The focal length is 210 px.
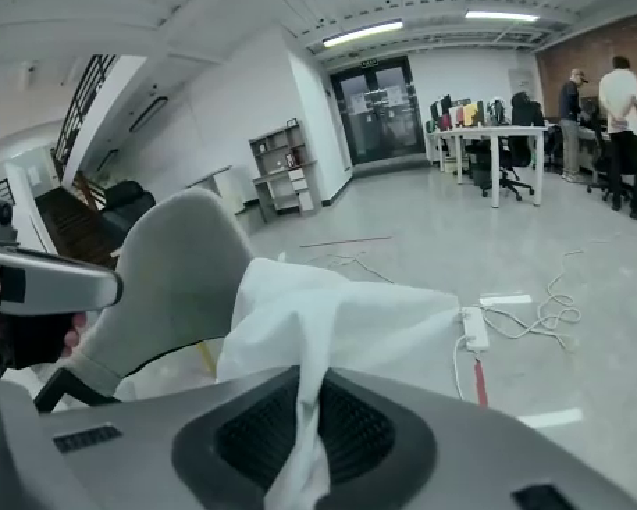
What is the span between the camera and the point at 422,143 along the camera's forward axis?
4.437 metres

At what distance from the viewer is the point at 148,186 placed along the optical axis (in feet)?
13.338

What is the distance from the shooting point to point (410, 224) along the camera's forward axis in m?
1.884

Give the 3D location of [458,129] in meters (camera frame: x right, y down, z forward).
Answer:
(1.685, -1.531, 2.106)

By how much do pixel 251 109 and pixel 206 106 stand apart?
90.7cm

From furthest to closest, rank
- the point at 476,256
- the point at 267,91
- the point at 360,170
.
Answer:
the point at 360,170
the point at 267,91
the point at 476,256

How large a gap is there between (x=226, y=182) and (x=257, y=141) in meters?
0.829

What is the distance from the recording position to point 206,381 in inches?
35.57

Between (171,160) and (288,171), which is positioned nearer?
(288,171)

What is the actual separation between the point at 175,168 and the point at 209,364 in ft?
14.273

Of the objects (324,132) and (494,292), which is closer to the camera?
(494,292)

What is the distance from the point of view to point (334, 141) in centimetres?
382.3

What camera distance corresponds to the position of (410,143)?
4.532 meters

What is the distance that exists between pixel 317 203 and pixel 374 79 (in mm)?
3688

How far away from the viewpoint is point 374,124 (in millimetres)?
4607

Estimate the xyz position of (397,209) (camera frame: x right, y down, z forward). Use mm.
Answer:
(903, -534, 2338)

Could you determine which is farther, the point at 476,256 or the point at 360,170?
the point at 360,170

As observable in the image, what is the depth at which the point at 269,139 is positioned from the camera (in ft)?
9.861

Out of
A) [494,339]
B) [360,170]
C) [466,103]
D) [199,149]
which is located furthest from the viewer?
[360,170]

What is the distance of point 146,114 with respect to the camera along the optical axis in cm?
269.9

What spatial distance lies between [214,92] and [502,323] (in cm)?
440.8

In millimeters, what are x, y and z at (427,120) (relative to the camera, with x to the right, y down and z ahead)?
(2367, -2952, 3916)

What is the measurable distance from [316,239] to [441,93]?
4402mm
